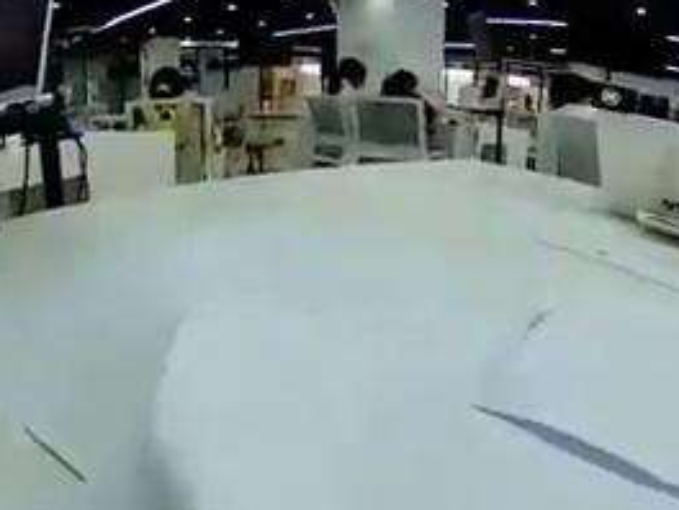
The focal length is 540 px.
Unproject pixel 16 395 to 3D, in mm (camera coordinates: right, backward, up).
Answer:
(-139, -198, -56)

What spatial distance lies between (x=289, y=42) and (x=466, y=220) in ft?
18.385

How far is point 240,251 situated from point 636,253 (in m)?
0.382

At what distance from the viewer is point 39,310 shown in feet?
0.950

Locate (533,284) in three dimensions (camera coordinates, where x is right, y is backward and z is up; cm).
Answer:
(13.7, -36.5, -1.6)

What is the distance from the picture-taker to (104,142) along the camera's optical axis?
194.2 cm

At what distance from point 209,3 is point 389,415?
232.42 inches

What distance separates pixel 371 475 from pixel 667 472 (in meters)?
0.116

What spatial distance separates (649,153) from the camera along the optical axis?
2.102 feet

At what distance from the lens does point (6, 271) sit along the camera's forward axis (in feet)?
1.200

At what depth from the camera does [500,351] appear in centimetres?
25.9

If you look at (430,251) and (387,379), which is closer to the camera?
(387,379)

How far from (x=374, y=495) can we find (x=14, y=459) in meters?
0.127

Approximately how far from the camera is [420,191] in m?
0.696

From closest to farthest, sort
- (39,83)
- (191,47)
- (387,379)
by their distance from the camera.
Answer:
(387,379) < (39,83) < (191,47)

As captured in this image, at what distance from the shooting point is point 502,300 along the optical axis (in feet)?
1.084

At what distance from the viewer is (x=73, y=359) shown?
0.232m

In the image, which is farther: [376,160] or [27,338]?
[376,160]

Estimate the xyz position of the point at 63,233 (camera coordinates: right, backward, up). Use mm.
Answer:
(-264, -476, 30)

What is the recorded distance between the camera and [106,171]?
1964mm

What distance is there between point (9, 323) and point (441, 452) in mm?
250

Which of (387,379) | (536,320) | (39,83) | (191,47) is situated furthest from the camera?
(191,47)
